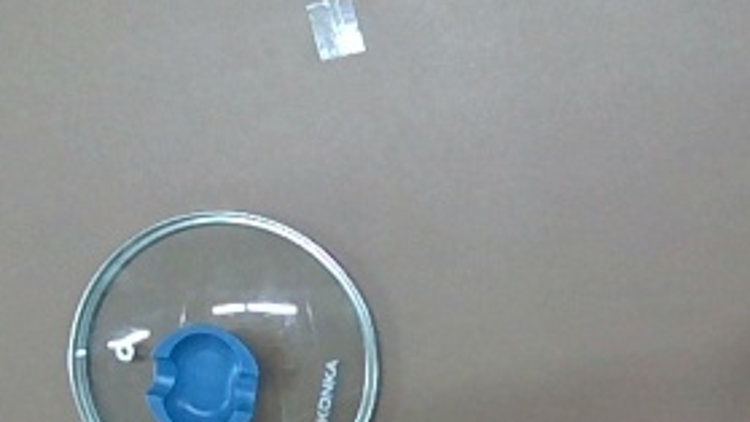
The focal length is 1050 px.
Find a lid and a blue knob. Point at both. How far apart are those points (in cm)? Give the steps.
Lid: pixel (221, 345), depth: about 53.3 cm
Blue knob: pixel (202, 393), depth: about 53.5 cm
Gap across the image: about 2.7 cm
Depth gap = 53.5 - 53.3 = 0.2 cm
Straight-line distance = sqrt(gap across the image^2 + depth gap^2) = sqrt(2.7^2 + 0.2^2) = 2.7 cm
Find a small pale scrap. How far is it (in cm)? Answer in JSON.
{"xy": [334, 17], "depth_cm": 55.6}
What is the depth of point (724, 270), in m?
0.571
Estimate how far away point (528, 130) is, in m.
0.563
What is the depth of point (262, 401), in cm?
58.5
